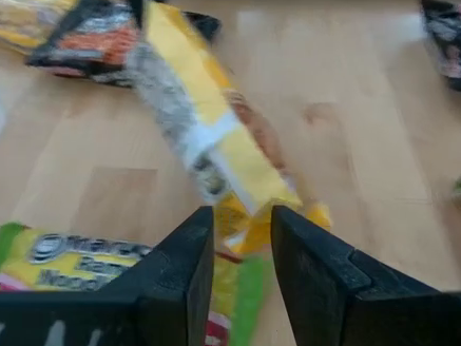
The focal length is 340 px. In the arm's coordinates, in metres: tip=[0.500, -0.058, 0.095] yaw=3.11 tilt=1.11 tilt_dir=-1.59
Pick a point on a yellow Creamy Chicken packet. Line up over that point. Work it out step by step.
Yellow Creamy Chicken packet: at (219, 135)
Spot straight below the gripper: (245, 232)
Gap right in the image ≈ -0.008 m
Gap up in the image ≈ 0.028 m
Image right, in the arm's axes = (cos(yaw), sin(yaw)) = (cos(3.11), sin(3.11)) = (-1.000, 0.032)
Image up, in the arm's axes = (-sin(yaw), cos(yaw)) = (-0.032, -1.000)
Move = gap right × image right + gap up × image up = -0.008 × (-1.000, 0.032) + 0.028 × (-0.032, -1.000) = (0.007, -0.028) m
New position = tip + move = (0.500, -0.058) + (0.007, -0.028) = (0.507, -0.086) m
Distance to move = √(0.007² + (-0.028)²) = 0.029 m
Lined up before moving (within 0.02 m)? 0.029 ≥ 0.02, so no
